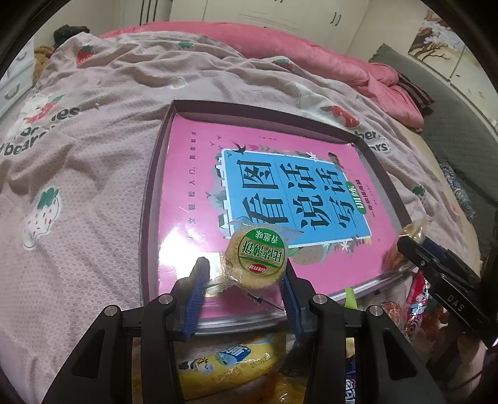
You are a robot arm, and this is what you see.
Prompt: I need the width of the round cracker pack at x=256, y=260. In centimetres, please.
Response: 3.6 cm.

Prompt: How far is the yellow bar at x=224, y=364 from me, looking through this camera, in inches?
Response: 3.3 in.

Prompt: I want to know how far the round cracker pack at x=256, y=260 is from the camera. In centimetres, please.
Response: 10.2 cm.

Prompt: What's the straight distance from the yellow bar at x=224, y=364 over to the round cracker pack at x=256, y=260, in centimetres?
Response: 6.5 cm.

